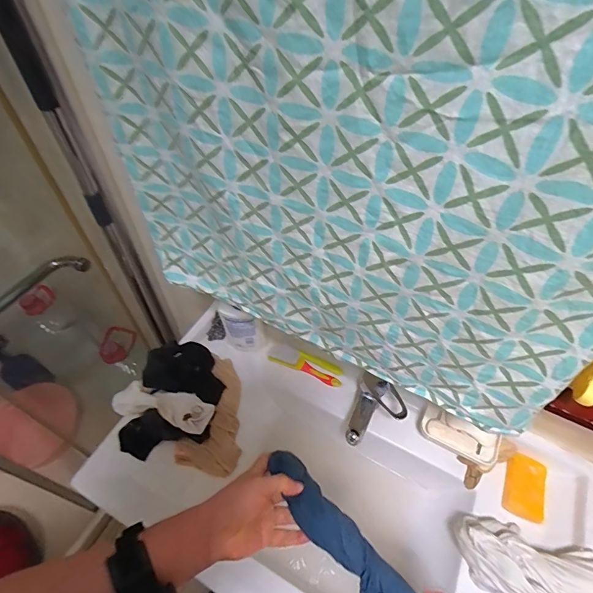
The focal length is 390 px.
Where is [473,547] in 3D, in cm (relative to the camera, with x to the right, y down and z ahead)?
(27.6, 39.0, 60.1)

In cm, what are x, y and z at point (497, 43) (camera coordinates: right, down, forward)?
(12.0, -15.1, 23.1)

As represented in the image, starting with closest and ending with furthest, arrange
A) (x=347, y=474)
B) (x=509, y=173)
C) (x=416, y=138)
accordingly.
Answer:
(x=509, y=173), (x=416, y=138), (x=347, y=474)

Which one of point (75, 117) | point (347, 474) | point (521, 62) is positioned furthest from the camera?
point (347, 474)

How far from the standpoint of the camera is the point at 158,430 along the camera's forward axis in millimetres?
733

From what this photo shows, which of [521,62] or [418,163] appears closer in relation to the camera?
[521,62]

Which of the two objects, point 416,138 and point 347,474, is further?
point 347,474

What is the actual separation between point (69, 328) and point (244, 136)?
5.333 ft

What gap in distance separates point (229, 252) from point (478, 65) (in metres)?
0.344

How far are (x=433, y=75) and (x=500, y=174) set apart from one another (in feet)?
0.264

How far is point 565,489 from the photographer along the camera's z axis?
67.6cm

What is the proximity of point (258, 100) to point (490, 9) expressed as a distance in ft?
0.598

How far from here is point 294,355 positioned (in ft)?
2.804

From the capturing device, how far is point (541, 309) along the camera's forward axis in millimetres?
319

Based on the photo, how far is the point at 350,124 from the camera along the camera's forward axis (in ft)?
1.000

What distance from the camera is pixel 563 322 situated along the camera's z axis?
0.330 metres

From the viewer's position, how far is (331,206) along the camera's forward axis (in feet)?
1.228

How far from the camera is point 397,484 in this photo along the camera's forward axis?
0.782m

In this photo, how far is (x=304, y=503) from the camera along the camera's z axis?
48.4cm

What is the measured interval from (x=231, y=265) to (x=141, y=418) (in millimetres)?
399

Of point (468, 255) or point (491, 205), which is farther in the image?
point (468, 255)

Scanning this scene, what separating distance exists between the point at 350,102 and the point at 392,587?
48.6 centimetres

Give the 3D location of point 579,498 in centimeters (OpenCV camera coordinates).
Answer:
(48.1, 34.3, 65.6)
